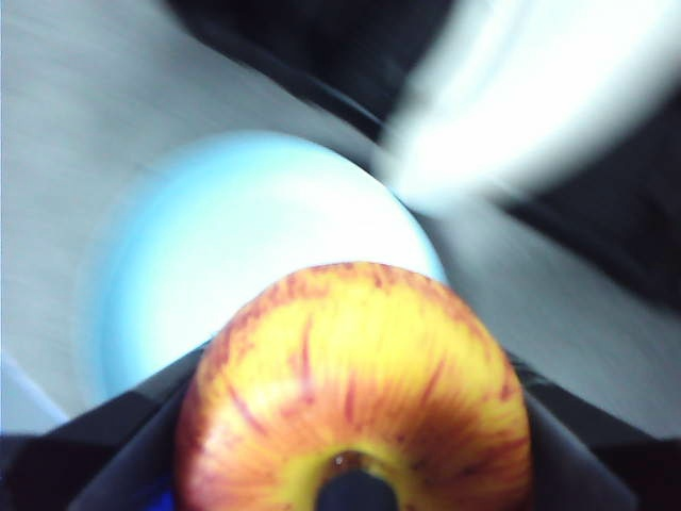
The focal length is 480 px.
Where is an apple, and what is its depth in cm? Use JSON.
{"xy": [358, 366], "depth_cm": 7.1}
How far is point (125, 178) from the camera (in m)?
0.31
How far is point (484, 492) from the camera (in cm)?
7.4
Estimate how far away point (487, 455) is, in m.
0.07
